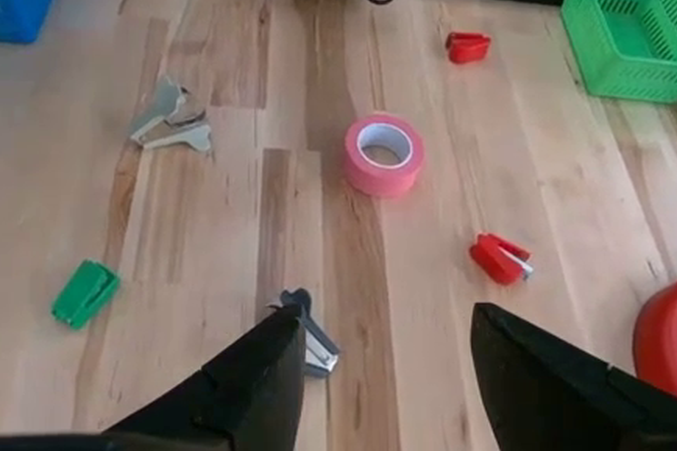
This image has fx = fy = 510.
[INFO] the pink tape roll depth from viewpoint (cm): 39.3
